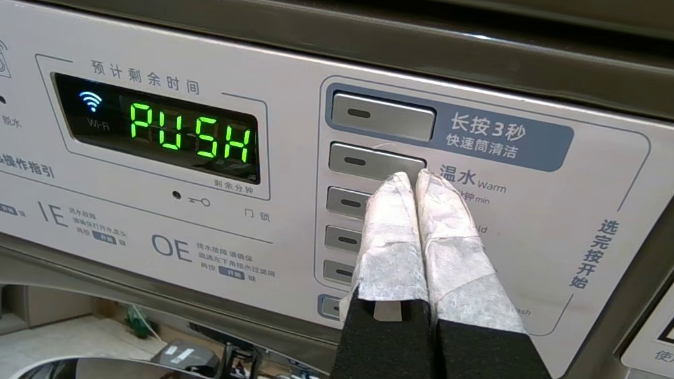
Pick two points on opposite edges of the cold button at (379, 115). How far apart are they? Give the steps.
True size ≈ 2.8 cm
Opposite edges: (332, 107), (433, 126)
Size in pixels = √((433 − 332)² + (126 − 107)²) = 103 px
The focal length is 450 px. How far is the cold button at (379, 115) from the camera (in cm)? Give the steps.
Depth = focal length × true size / size in pixels = 450 × 2.8 / 103 = 12.2 cm
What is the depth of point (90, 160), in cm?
15.6
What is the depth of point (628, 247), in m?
0.128
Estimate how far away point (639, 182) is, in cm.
11.5
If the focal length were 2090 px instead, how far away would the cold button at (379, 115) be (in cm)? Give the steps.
Depth = focal length × true size / size in pixels = 2090 × 2.8 / 103 = 56.8 cm
